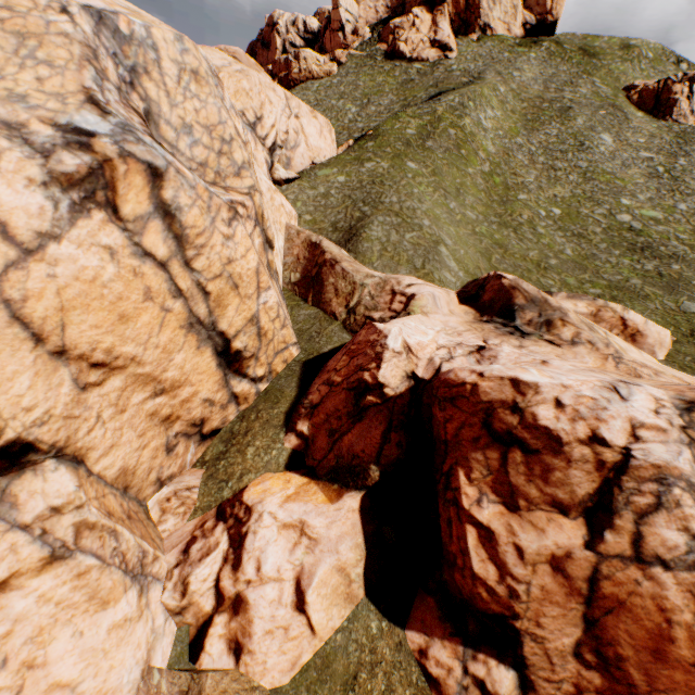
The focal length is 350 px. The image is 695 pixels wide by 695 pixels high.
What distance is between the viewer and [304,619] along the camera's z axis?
34.2 feet

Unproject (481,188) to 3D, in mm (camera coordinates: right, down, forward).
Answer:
(13182, -15637, 34156)

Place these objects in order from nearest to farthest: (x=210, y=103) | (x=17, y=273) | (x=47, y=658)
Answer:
(x=17, y=273)
(x=47, y=658)
(x=210, y=103)

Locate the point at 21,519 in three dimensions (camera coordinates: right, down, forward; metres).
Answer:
(-8.14, 4.29, 8.66)

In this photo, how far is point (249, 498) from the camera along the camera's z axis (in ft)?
42.3

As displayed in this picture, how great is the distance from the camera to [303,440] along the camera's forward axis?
1528 centimetres

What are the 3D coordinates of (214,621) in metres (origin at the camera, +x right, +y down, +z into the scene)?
(-4.04, 8.33, 10.55)

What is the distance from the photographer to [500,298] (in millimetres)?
20672

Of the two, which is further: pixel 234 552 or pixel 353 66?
pixel 353 66

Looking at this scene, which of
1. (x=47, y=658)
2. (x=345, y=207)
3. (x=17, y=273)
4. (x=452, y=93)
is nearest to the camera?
(x=17, y=273)

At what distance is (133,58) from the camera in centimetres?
1100

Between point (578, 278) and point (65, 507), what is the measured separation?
31743mm

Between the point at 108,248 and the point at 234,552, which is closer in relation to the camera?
the point at 108,248

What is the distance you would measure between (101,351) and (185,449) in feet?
19.8

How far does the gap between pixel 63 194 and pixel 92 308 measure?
282 cm

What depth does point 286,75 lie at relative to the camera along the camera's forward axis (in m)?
59.8

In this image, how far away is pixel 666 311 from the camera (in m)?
23.0

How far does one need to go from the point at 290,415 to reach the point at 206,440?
3834 millimetres

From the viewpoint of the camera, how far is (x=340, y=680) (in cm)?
982

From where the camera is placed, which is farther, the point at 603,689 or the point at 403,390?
the point at 403,390

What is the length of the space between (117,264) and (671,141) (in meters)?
60.5

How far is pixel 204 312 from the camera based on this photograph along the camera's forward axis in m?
12.9

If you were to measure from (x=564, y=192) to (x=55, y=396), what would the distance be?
142 ft
